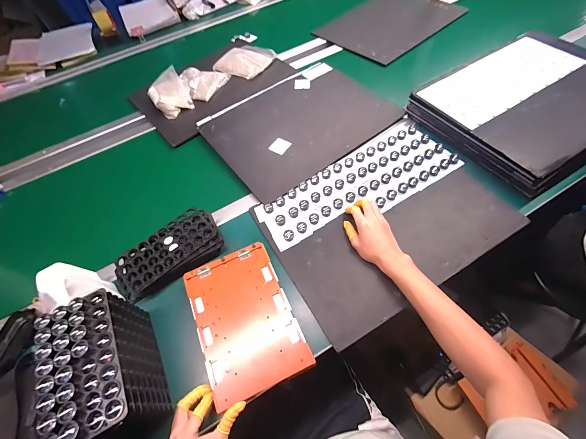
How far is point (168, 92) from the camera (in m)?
0.882
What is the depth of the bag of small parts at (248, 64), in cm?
98.9
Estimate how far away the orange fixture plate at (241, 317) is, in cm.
50.8
